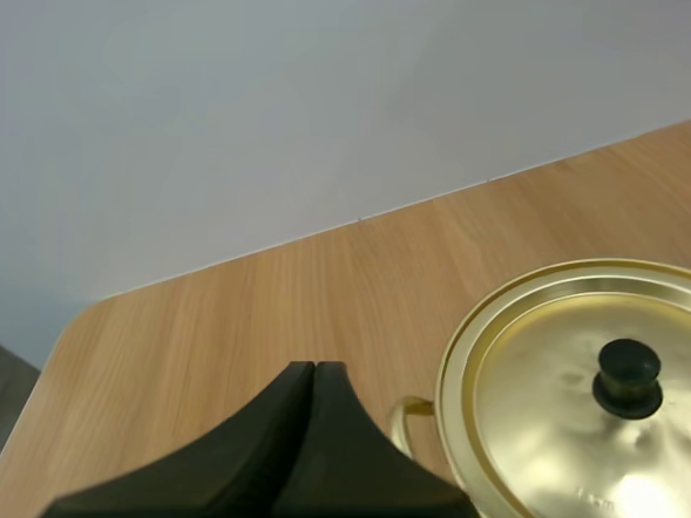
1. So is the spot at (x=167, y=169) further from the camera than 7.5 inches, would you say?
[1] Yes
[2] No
1
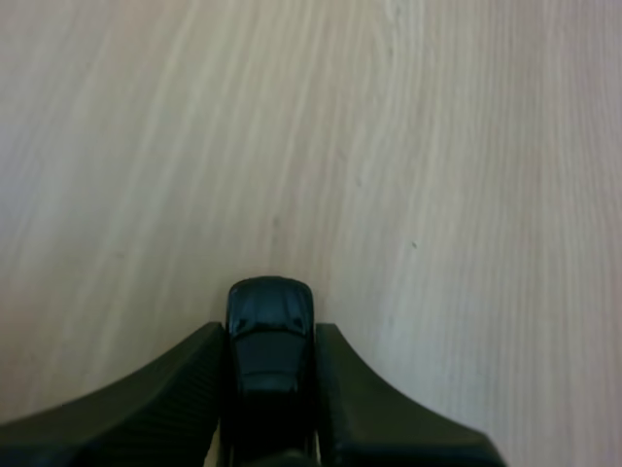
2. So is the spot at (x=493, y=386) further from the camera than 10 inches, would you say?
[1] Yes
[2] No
2
